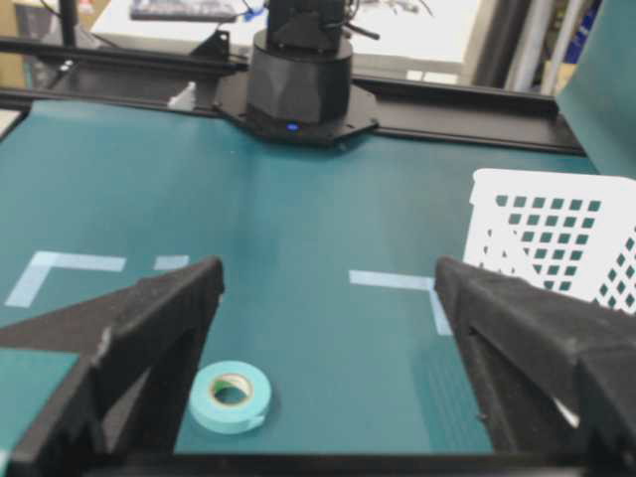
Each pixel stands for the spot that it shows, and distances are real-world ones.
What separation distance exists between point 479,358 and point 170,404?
62 millimetres

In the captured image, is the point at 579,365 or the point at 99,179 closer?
the point at 579,365

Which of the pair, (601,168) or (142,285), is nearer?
(142,285)

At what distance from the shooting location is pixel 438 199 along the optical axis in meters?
0.695

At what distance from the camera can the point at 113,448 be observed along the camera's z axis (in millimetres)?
115

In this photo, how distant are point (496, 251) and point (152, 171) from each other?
37.9 centimetres

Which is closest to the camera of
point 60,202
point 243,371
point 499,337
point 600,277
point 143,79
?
point 499,337

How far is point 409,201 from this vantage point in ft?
2.241

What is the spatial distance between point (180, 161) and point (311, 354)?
31.0 centimetres

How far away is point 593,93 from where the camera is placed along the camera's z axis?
2.776ft

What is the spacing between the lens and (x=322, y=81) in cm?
74.5

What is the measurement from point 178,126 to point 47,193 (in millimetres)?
197

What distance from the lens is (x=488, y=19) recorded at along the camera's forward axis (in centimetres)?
243.4

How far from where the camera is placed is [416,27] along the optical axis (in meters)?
1.428

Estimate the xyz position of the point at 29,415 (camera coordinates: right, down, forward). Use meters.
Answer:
(-0.035, 0.020, 0.078)

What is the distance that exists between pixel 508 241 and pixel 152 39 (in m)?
0.963

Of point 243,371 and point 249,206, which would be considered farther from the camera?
point 249,206

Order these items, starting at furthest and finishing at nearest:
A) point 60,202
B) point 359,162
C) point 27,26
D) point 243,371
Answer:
point 27,26 → point 359,162 → point 60,202 → point 243,371

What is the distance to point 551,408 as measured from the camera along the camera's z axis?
0.393 ft

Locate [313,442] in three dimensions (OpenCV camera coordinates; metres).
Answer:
(-0.001, 0.125, 0.416)

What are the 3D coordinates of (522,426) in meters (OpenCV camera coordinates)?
(0.038, 0.033, 0.118)

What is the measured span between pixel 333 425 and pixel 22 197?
377mm

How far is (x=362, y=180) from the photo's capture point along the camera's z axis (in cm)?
70.8
